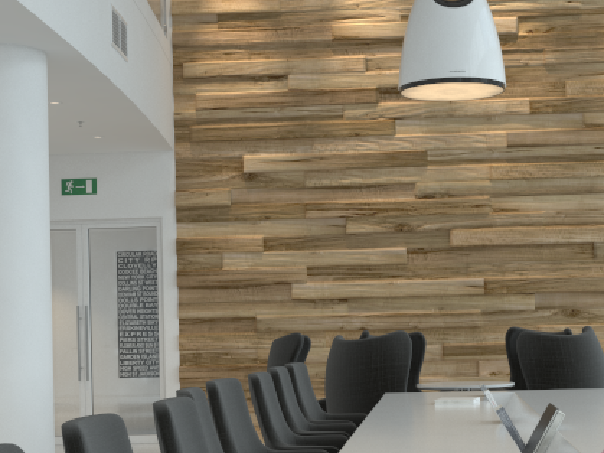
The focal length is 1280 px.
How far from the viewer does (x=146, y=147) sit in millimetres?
13529

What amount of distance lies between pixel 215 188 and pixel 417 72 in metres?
4.01

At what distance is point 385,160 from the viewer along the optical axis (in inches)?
527

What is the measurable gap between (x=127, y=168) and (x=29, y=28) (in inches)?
222

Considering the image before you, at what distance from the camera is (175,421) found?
13.1ft

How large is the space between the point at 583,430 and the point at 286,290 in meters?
8.42

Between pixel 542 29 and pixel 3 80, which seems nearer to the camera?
pixel 3 80

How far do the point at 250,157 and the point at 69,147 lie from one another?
184cm

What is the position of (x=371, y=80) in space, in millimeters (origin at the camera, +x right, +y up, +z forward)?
(730, 1524, 13464)

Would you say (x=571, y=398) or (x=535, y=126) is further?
(x=535, y=126)

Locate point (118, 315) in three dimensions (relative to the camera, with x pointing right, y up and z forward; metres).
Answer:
(-1.95, -0.95, 13.83)

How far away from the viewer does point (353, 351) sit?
9.06 metres

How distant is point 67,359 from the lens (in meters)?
13.9

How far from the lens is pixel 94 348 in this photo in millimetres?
13841

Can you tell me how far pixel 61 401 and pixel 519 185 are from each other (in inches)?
212

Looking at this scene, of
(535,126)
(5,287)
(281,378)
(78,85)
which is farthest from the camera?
(535,126)

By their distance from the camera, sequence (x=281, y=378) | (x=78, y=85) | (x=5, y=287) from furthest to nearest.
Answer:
(x=78, y=85), (x=5, y=287), (x=281, y=378)

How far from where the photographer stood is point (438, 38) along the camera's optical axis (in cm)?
1013

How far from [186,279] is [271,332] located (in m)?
1.06

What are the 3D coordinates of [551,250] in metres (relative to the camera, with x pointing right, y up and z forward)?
(2.58, -0.24, 13.10)

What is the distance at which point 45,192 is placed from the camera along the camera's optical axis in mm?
8792

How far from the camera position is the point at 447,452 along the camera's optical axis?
4.45 meters
